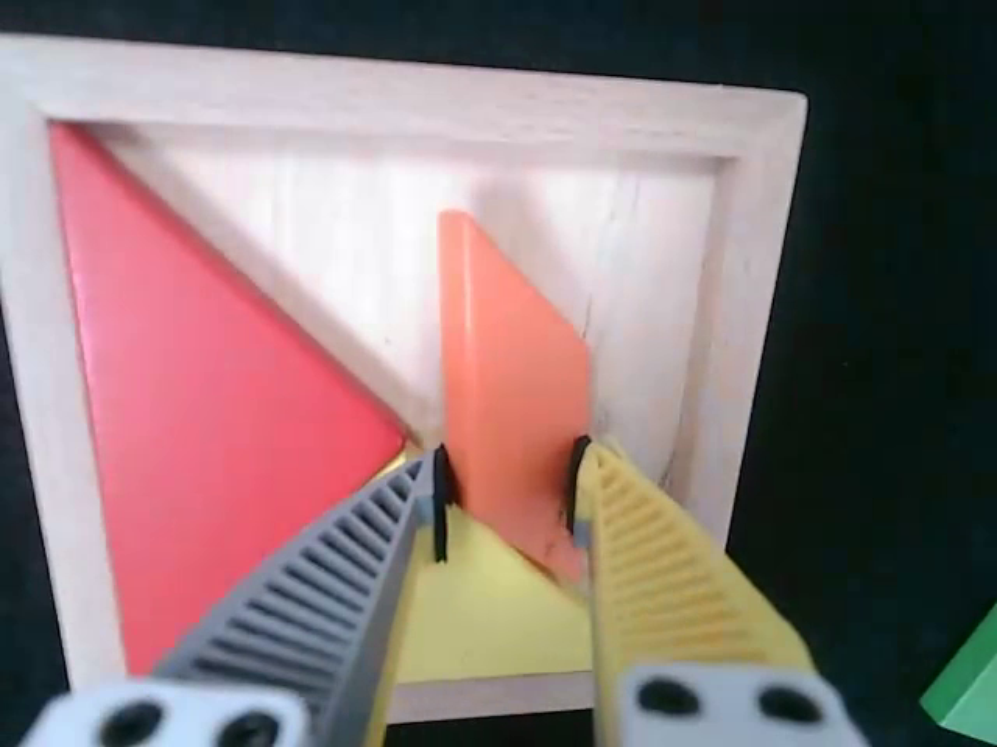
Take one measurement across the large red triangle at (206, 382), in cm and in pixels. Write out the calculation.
Physical span: about 4.0 cm
Opposite edges: (88, 400), (335, 364)
Apparent span = sqrt((335 - 88)^2 + (400 - 364)^2) = 250 px
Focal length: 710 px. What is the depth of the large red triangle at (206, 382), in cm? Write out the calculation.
Depth = focal length * physical span / apparent span = 710 * 4.0 / 250 = 11.4 cm
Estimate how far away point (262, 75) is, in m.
0.107
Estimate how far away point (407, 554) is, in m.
0.108
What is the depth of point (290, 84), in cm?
10.8
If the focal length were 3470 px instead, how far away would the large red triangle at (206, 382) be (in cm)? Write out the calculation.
Depth = focal length * physical span / apparent span = 3470 * 4.0 / 250 = 55.5 cm
